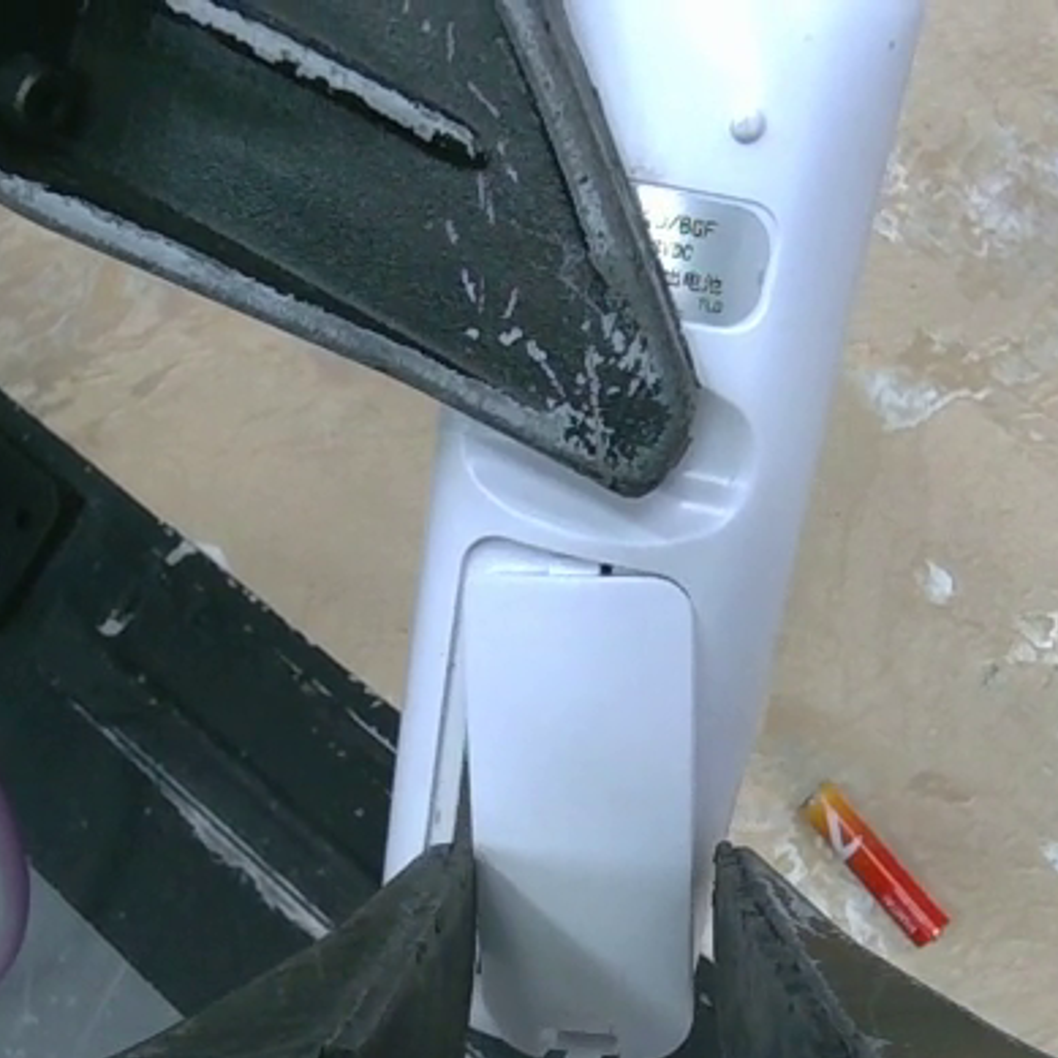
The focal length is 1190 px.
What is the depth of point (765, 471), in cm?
12.7
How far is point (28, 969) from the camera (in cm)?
35.3
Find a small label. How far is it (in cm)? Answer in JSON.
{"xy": [713, 243], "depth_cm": 11.8}
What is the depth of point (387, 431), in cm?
33.1
